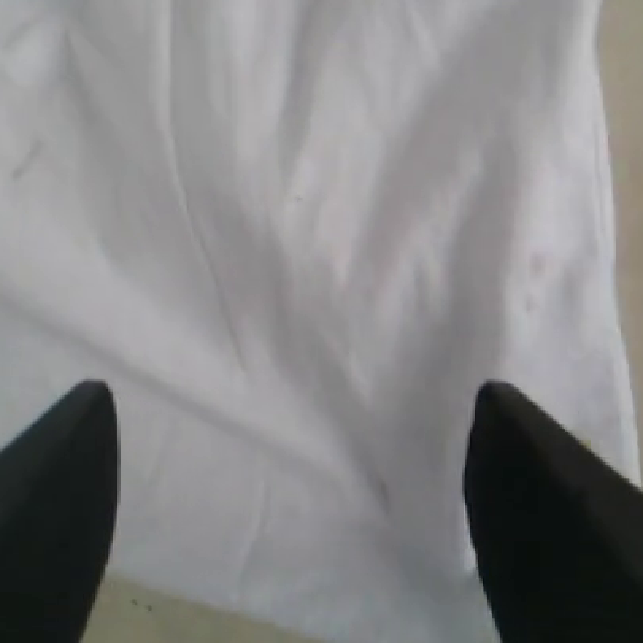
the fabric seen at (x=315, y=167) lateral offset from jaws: right by 0.7 centimetres
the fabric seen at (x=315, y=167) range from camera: 22.2 centimetres
